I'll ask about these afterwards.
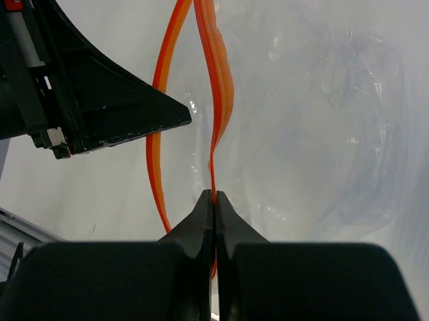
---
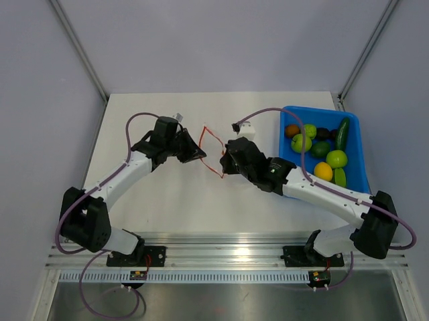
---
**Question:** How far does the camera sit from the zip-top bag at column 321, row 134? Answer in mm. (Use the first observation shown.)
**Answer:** About 319 mm from the camera.

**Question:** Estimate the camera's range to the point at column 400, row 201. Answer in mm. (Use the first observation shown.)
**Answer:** 282 mm.

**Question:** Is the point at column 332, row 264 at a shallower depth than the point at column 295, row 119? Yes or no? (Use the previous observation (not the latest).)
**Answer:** yes

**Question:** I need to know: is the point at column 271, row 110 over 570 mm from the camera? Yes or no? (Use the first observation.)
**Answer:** no

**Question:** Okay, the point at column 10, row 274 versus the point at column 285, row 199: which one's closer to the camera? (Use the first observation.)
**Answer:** The point at column 285, row 199 sits closer.

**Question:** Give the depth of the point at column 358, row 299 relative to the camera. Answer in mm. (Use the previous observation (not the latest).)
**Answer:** I'd say 30 mm.

